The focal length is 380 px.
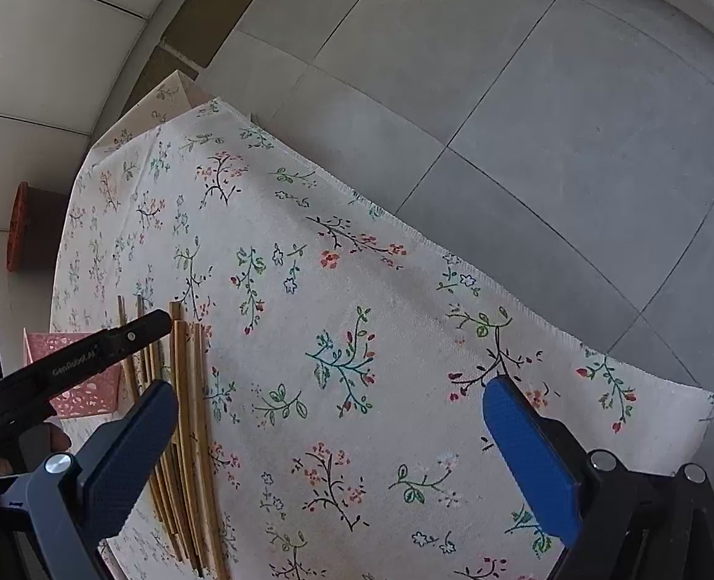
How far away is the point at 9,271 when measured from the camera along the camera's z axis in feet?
2.57

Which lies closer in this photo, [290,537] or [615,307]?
[290,537]

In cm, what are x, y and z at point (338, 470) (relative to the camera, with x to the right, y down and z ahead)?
(-0.9, 10.0, 19.4)

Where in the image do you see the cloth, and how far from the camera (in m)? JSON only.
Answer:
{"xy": [369, 364], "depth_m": 0.185}

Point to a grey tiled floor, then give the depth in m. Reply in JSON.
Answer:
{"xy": [554, 87], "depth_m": 0.362}

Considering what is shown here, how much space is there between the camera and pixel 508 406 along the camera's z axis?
10.1 centimetres

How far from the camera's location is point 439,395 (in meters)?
0.17

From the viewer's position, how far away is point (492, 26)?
396 millimetres

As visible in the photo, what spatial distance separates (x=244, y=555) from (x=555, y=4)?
2.275ft

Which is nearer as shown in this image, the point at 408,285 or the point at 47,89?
the point at 408,285

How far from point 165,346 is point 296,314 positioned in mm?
151

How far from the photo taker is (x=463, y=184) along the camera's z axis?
42.9 cm

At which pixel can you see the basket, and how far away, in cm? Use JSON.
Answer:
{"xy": [86, 394], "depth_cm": 31.4}

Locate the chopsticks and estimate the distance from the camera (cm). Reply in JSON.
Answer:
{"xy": [191, 438], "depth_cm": 26.7}

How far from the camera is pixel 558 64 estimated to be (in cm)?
35.5

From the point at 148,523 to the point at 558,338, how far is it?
442 mm

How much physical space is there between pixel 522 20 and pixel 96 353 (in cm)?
56.8

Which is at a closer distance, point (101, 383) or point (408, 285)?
point (408, 285)

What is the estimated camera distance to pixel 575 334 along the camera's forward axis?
0.36m

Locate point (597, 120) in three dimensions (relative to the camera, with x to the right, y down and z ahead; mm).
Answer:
(279, -189, 338)

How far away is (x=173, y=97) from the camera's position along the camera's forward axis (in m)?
0.44
